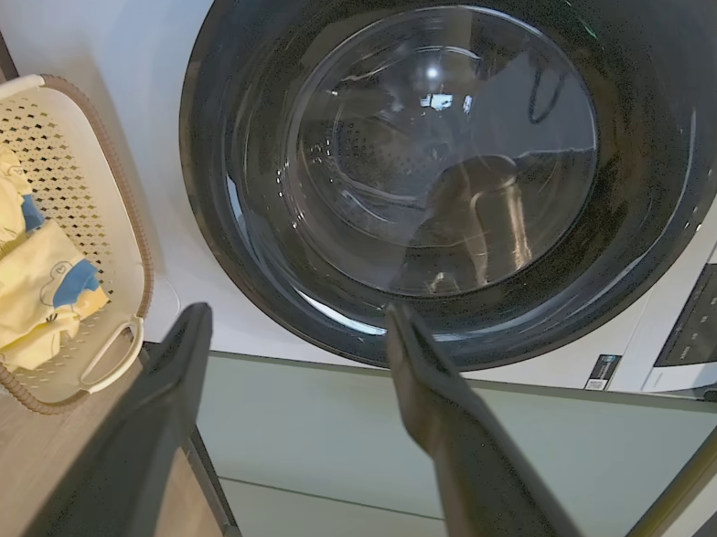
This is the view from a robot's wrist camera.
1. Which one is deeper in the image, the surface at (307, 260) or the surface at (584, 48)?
The surface at (307, 260).
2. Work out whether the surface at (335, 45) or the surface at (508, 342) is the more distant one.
The surface at (508, 342).
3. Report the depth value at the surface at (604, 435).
658 mm.
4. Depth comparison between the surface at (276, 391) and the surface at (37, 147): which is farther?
The surface at (276, 391).
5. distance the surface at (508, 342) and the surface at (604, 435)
278 mm.
